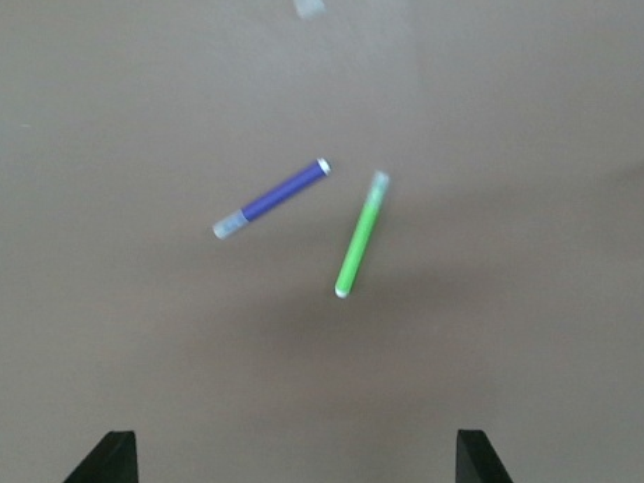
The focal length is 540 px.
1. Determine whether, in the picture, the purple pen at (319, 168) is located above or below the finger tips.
Above.
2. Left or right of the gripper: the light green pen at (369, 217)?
Right.
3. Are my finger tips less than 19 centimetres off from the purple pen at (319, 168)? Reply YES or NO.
NO.
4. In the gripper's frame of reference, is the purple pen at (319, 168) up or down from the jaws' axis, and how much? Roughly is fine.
Up 4 inches.
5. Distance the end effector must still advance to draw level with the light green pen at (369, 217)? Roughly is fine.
Roughly 15 inches.
